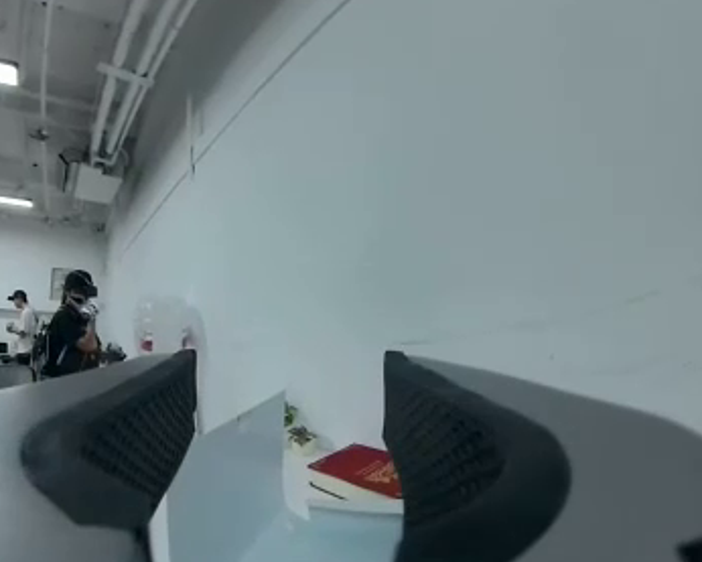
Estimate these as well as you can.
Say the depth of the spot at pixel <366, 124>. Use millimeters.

Estimated at 783 millimeters.

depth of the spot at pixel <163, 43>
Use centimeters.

Depth: 114.8 centimeters.

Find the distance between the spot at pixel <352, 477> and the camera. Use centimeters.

About 63.2 centimeters from the camera.

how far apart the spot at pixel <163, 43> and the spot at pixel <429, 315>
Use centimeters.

Straight line: 187.7 centimeters.

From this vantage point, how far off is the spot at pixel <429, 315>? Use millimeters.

Roughly 699 millimeters.

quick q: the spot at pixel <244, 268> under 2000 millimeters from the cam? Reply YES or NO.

YES.

